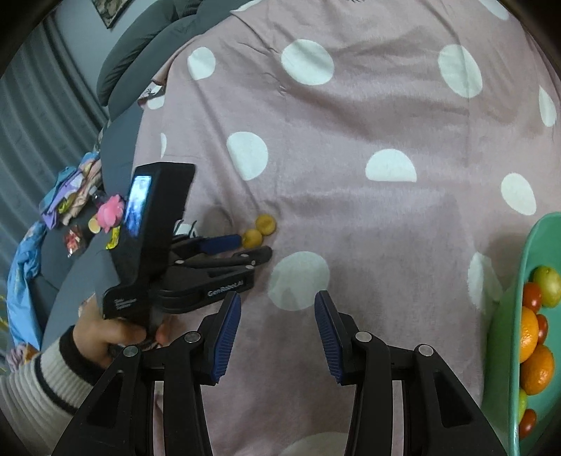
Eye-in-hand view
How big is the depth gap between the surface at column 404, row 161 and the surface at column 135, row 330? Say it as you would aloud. one hundred sixteen millimetres
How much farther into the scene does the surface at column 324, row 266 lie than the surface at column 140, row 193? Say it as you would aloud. ninety millimetres
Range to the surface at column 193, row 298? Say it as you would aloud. one hundred thirty-one millimetres
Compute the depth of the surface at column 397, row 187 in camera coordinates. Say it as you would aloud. two hundred eight millimetres
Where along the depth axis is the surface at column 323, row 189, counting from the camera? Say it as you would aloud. two hundred fifty-two millimetres
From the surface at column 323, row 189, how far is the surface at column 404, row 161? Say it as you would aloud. one hundred eighteen millimetres
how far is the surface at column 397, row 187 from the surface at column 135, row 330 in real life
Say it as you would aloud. two hundred seventy-seven millimetres
